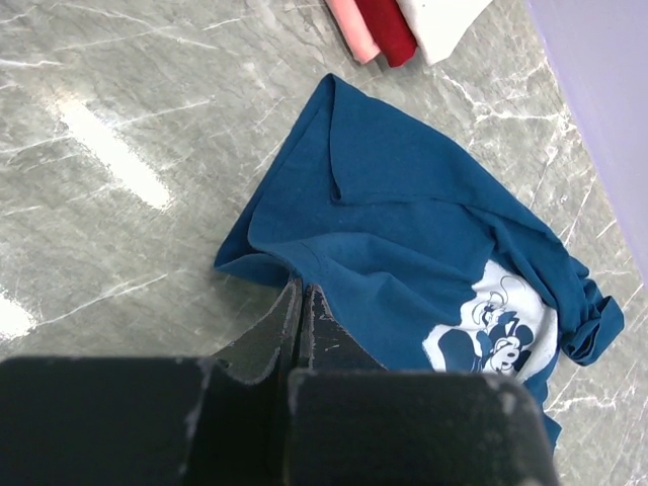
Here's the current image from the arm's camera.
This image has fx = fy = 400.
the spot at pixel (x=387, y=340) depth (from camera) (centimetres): 37
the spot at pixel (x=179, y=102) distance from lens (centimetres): 28
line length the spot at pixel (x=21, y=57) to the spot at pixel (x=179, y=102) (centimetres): 9
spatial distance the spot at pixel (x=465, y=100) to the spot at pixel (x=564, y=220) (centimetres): 24
